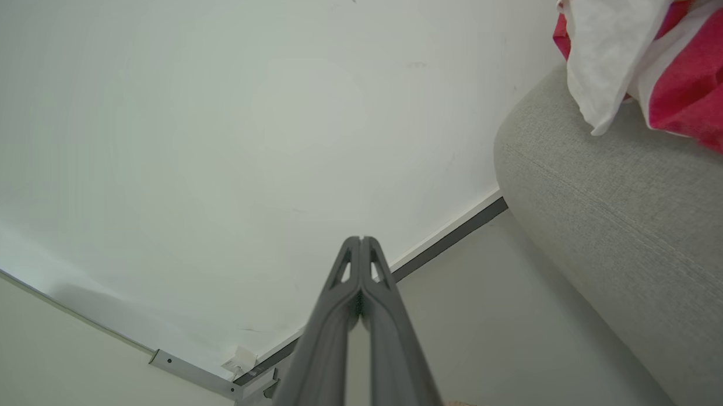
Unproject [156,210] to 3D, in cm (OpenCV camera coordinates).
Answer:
(-51.5, 1.9, 71.4)

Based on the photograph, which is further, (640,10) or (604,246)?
(604,246)

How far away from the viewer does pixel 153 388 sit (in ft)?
2.405

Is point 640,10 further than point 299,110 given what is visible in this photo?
No

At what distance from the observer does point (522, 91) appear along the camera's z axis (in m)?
0.608

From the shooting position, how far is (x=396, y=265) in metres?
0.799

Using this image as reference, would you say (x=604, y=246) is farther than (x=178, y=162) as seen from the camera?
No

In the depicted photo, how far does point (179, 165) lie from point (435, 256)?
684mm

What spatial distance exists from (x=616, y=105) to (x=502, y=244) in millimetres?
516

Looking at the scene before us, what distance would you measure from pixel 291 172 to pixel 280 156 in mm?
43

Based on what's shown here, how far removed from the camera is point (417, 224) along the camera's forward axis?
75.6 centimetres

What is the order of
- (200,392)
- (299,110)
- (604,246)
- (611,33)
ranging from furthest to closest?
(200,392) → (299,110) → (604,246) → (611,33)

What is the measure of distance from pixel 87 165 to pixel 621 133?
945mm

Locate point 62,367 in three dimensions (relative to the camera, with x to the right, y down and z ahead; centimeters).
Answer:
(-71.9, 39.1, 61.9)

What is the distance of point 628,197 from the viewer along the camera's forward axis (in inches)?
8.32

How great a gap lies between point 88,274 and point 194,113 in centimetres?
62.6

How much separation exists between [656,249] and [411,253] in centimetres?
61.8

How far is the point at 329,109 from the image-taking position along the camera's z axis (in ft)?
2.026

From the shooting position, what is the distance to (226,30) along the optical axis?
546mm

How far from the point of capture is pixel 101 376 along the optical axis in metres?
0.666

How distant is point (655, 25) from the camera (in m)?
0.162

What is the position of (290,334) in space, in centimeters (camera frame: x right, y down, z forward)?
(-24.4, 45.0, 94.4)

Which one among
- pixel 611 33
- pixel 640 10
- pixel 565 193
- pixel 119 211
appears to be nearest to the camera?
pixel 640 10
